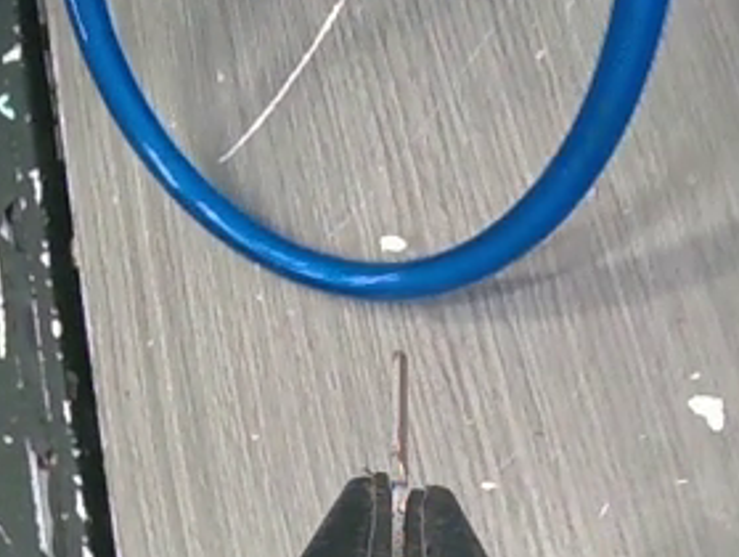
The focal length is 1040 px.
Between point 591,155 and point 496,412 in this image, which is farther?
point 496,412

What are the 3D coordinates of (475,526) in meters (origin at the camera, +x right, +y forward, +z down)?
(0.030, 0.283, 0.069)

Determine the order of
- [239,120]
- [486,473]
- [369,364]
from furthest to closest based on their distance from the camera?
[239,120] → [369,364] → [486,473]

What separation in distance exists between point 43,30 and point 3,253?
9.0 centimetres

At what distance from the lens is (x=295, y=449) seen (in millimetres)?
315

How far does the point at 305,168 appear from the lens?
1.114 feet

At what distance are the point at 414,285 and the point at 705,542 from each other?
105mm

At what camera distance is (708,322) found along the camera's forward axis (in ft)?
0.888

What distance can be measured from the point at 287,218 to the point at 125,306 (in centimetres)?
6.6

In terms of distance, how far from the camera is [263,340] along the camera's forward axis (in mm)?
329

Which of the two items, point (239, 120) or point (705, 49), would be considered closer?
point (705, 49)

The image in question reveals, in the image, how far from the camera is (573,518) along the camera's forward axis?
0.894ft

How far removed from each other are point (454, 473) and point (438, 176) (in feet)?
0.294

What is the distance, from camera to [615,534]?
0.874 feet

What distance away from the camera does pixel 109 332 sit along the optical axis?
35.7 centimetres

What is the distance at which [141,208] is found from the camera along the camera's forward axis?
365 mm

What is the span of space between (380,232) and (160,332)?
0.084 m

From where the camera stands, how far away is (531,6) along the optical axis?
31.9cm

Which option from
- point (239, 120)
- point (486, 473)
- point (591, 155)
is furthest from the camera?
point (239, 120)

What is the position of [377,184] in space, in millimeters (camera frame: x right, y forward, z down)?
(3, 326, -28)

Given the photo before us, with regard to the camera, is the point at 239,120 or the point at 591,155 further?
the point at 239,120

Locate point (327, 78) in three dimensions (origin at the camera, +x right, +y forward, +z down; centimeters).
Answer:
(-1.3, 34.5, -6.4)

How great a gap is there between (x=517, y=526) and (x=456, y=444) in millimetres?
29
